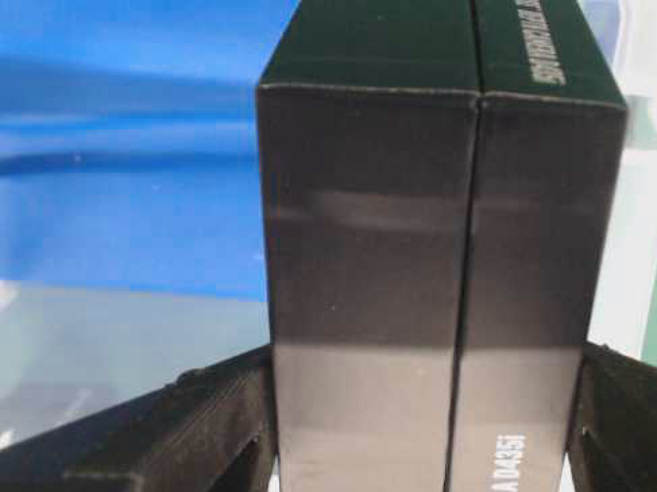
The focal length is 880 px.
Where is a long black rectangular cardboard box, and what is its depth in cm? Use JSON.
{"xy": [370, 86], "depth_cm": 10.3}
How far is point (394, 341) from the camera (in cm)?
12.4
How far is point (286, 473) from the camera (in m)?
0.139
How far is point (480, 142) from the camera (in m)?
0.106
